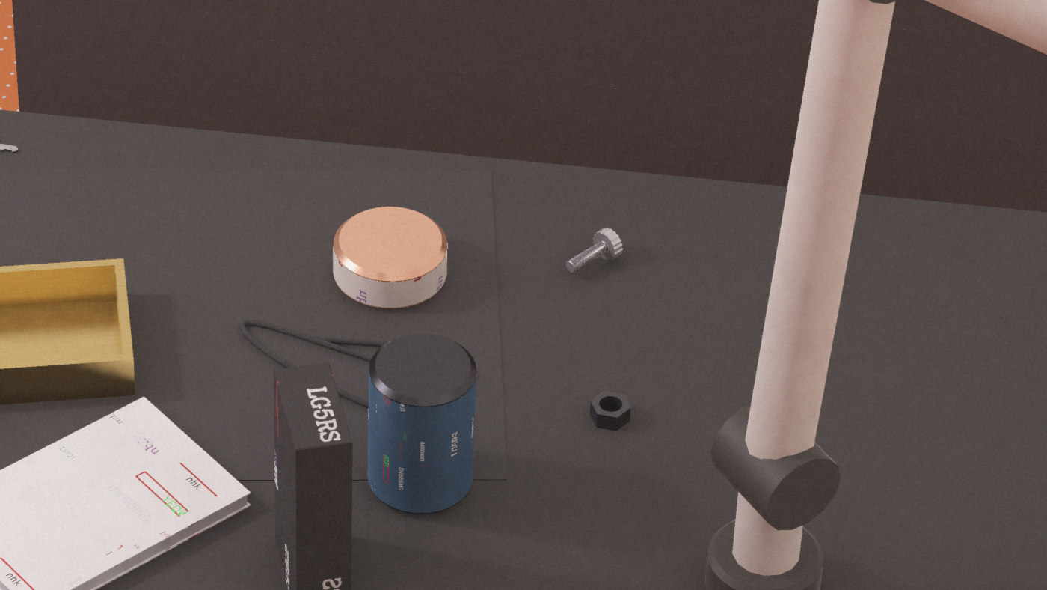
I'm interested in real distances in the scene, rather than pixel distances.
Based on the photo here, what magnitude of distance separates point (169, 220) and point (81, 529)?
0.351 m

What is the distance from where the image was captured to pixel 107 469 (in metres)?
2.681

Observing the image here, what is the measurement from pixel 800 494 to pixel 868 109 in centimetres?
30.8

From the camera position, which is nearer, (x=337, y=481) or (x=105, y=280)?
(x=337, y=481)

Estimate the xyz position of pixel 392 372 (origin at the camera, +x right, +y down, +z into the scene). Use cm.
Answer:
(-9.0, 5.3, 262.3)

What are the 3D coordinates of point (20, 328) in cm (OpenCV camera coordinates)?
(-36.9, 2.4, 280.5)

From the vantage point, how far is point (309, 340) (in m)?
2.806

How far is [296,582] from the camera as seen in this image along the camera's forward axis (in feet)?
8.435

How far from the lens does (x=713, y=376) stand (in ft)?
9.176

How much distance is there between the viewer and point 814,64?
2.341 metres

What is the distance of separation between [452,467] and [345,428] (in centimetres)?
16.3

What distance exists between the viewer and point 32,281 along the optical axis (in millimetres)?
2813

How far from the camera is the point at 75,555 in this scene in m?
2.615

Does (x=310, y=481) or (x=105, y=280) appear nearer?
(x=310, y=481)

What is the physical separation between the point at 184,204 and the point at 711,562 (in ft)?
1.836

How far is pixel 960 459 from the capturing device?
2.740 metres

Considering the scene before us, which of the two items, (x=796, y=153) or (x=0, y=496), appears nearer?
(x=796, y=153)
